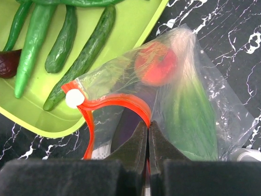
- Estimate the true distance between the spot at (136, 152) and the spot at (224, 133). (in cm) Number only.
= 31.9
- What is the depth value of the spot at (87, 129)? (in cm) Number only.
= 39.6
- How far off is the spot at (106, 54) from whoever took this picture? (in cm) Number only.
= 38.8
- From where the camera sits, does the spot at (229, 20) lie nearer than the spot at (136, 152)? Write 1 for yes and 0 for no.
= 0
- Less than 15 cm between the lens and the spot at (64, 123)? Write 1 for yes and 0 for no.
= 0
